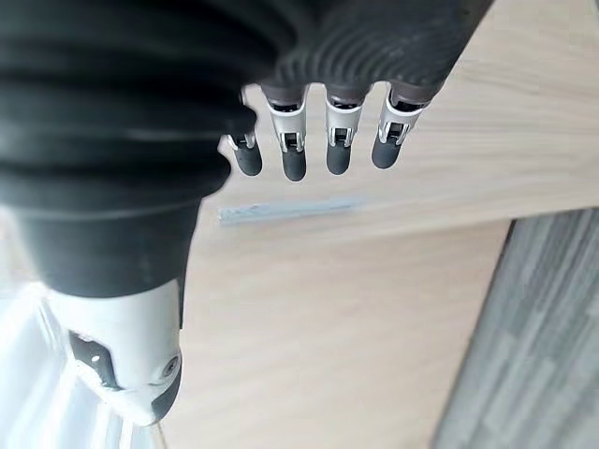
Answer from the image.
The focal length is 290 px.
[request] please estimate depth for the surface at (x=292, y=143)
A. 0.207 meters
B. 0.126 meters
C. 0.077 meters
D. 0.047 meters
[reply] A
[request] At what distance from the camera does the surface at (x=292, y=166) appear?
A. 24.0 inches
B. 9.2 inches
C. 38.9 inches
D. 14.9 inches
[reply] B
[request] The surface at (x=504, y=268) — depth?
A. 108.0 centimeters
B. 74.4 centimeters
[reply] B
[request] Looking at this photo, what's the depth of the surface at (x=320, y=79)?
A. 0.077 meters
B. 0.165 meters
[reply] A
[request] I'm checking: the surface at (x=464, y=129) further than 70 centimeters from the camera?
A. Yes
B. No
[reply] B
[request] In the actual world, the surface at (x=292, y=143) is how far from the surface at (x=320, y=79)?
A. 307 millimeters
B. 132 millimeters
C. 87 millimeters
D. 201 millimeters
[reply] B
